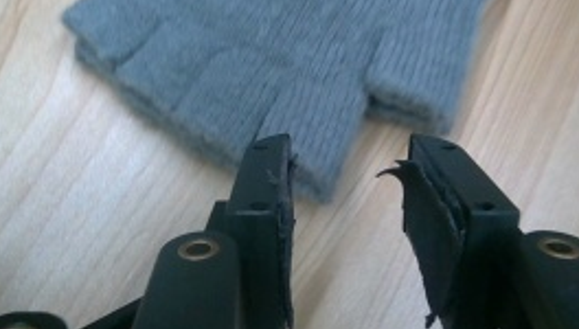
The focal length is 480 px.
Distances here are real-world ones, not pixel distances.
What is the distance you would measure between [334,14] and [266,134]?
0.05 meters

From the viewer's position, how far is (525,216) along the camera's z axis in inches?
5.89

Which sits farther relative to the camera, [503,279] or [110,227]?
[110,227]

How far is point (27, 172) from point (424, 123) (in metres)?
0.12

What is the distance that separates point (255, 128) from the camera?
134 mm

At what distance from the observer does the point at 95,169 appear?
0.14 metres

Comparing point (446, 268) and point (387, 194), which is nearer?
point (446, 268)

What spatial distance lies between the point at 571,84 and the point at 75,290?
178 mm

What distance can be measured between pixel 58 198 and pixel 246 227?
0.09 m

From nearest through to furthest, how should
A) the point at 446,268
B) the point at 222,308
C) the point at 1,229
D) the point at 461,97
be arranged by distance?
the point at 222,308 → the point at 446,268 → the point at 1,229 → the point at 461,97

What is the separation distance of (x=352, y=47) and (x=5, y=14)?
0.11m

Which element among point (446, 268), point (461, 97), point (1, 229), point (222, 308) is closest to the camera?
point (222, 308)

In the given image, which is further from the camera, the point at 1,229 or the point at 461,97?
the point at 461,97

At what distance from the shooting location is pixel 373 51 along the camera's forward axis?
5.83 inches

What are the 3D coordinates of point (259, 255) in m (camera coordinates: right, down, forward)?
(-0.005, 0.015, 0.080)

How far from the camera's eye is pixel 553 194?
0.15m

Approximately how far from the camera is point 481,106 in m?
0.16

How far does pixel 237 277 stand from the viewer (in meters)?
0.07

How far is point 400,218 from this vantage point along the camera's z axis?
0.15 metres

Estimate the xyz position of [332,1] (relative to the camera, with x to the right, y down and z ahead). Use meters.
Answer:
(0.014, -0.052, 0.154)

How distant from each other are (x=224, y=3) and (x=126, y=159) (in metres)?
0.06

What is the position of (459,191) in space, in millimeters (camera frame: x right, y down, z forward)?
(30, 5, 82)

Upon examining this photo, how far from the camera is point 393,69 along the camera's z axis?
14.5 centimetres
